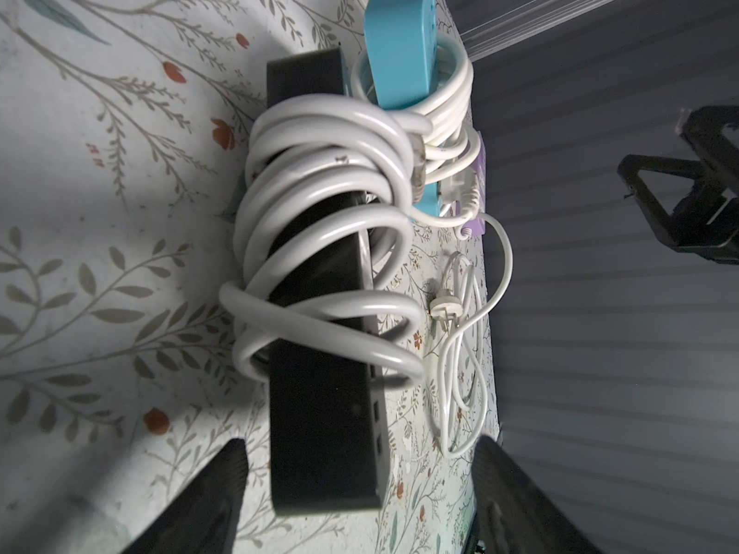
Operator: Distance of the surface at (463, 280) from the lens in millimeters? Just the number.
Robot: 426
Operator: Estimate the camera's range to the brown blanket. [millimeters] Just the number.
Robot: Can't see any brown blanket
Operator: Give a pixel on a black power strip, and its distance along the optical axis in millimeters.
Robot: (323, 431), 88 millimeters
